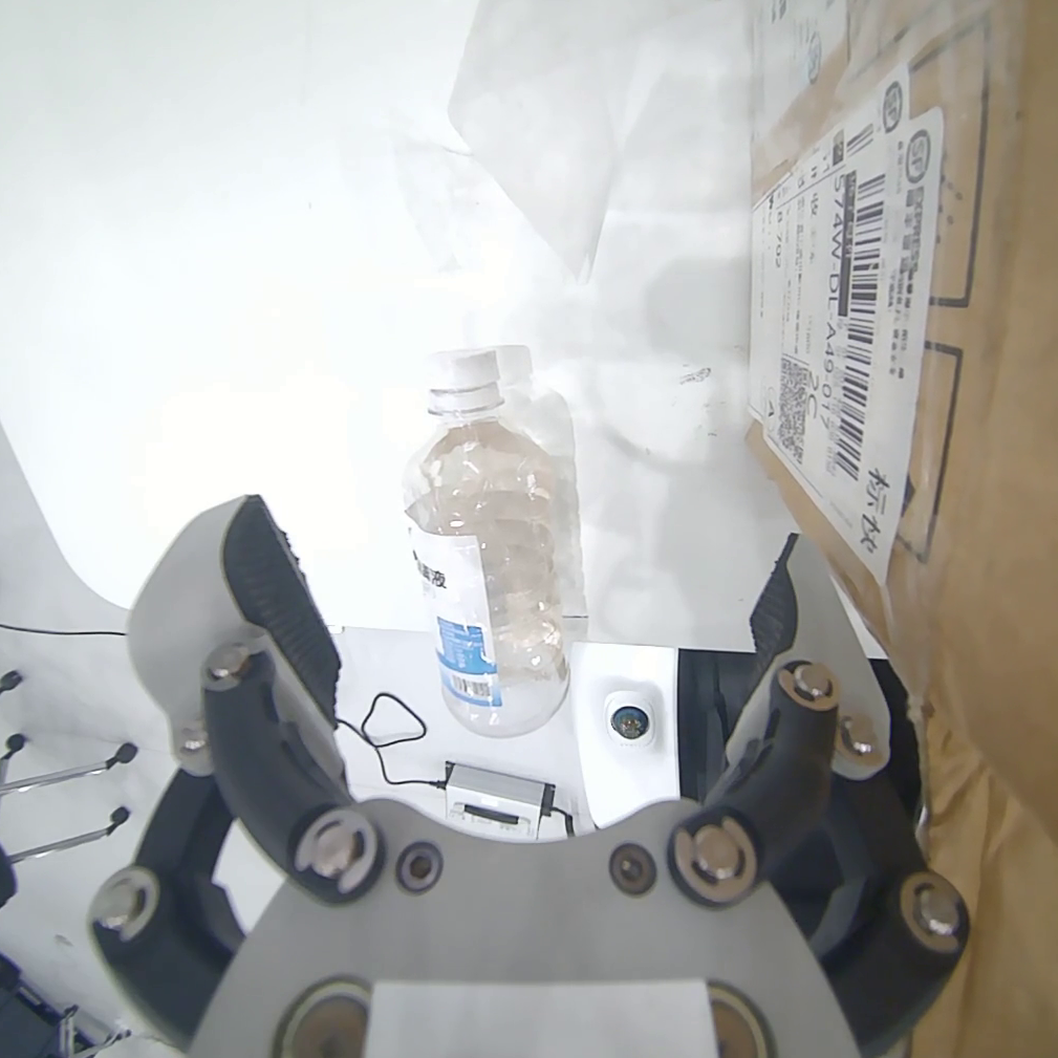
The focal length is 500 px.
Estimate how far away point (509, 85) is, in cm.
18.7
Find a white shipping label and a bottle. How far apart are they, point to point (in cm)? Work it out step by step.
White shipping label: pixel (448, 561), depth: about 20.7 cm
Bottle: pixel (480, 484), depth: about 21.6 cm
Gap in the image plane: about 3.4 cm
Depth gap = 21.6 - 20.7 = 0.9 cm
Distance = sqrt(gap in the image plane^2 + depth gap^2) = sqrt(3.4^2 + 0.9^2) = 3.5 cm
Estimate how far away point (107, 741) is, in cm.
150.1
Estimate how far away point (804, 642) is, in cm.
8.6
